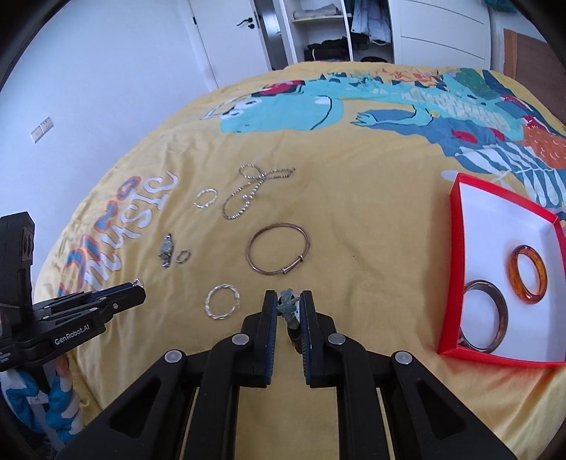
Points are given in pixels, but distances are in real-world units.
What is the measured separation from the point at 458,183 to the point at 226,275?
0.283 metres

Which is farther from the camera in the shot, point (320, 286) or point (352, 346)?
point (320, 286)

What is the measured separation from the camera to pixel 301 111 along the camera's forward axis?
446mm

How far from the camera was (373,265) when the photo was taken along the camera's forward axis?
0.197 meters

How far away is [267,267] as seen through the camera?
0.734 feet

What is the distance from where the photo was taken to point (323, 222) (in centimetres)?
24.2

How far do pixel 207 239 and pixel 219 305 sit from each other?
3.78 inches

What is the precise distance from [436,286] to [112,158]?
186.4 centimetres

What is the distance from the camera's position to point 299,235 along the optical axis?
0.239 meters

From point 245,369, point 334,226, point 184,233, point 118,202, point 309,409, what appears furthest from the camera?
point 118,202

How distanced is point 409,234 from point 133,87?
2045 millimetres

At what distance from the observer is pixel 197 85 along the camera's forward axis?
171.5 cm

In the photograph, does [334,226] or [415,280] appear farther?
[334,226]

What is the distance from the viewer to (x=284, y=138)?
367 mm

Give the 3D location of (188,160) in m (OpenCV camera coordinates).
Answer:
(-0.213, -0.173, 0.409)

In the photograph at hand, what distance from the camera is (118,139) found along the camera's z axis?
1.143 meters

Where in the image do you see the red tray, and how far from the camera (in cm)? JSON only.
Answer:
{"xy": [456, 268], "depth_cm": 15.7}

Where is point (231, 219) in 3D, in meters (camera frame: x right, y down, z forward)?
(-0.073, -0.028, 0.276)
